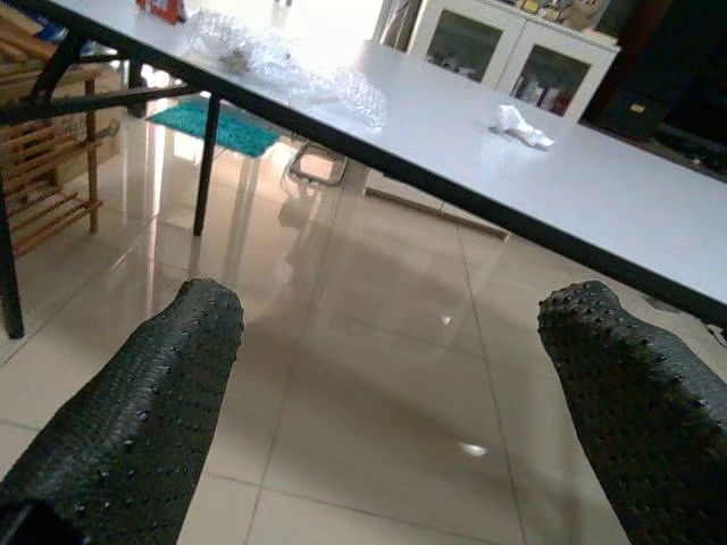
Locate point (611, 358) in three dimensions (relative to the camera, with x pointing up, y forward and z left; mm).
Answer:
(-15, 77, -42)

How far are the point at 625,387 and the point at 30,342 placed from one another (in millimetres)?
1056

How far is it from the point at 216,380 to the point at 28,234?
1.26 meters

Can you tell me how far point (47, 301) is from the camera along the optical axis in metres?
0.96

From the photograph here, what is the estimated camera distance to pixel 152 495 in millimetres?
60

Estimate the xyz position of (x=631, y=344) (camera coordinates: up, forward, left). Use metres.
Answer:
(-0.012, 0.072, -0.042)

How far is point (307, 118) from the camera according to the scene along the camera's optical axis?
16.95 inches

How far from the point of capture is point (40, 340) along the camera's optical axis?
0.89 meters

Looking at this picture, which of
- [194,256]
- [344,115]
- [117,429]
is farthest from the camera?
[194,256]

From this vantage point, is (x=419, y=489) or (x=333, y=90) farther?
(x=419, y=489)

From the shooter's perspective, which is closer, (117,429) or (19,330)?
(117,429)

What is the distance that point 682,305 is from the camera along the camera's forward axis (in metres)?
0.39

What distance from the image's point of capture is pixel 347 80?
48.8cm

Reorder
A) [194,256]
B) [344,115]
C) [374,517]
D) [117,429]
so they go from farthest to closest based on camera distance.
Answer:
[194,256] > [374,517] > [344,115] > [117,429]

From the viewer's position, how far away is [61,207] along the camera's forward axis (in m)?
1.20

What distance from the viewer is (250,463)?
2.660ft

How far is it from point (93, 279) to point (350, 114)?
0.87 meters

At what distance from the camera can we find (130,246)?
118.4cm

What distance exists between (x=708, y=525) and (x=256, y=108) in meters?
0.45

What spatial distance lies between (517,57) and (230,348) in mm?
1706

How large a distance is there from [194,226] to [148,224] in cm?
12.9

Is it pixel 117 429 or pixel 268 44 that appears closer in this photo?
pixel 117 429

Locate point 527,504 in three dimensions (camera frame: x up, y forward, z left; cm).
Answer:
(-45.9, 88.8, -31.8)
